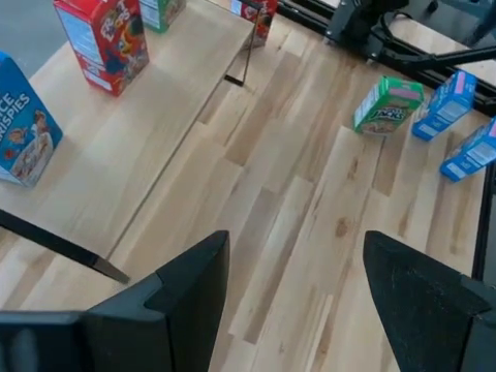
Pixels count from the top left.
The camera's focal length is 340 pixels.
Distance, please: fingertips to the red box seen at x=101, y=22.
331 millimetres

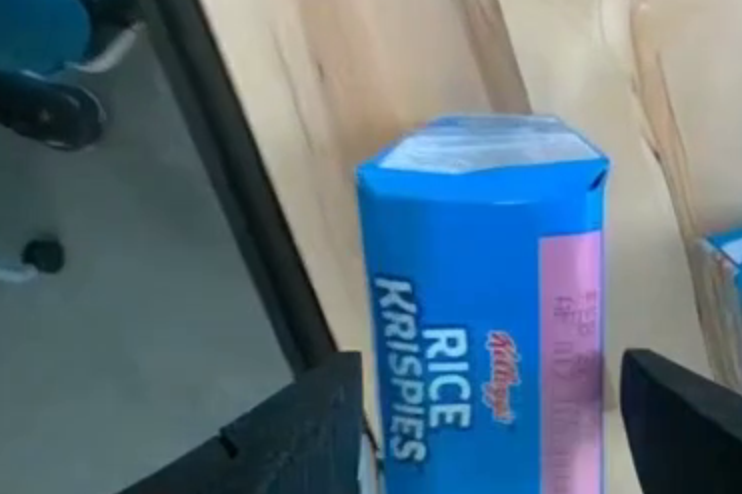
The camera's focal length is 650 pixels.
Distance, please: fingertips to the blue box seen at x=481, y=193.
31 millimetres

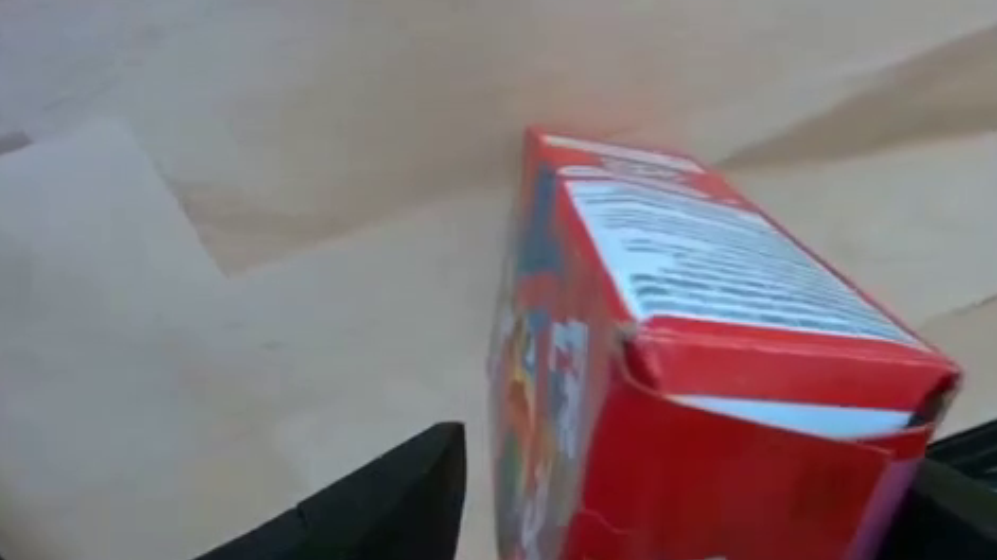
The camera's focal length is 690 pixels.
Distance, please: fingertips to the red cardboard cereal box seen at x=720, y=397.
44 millimetres

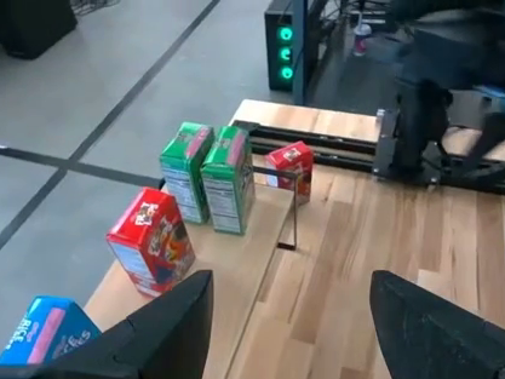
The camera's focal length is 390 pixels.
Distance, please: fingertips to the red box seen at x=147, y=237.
307 millimetres

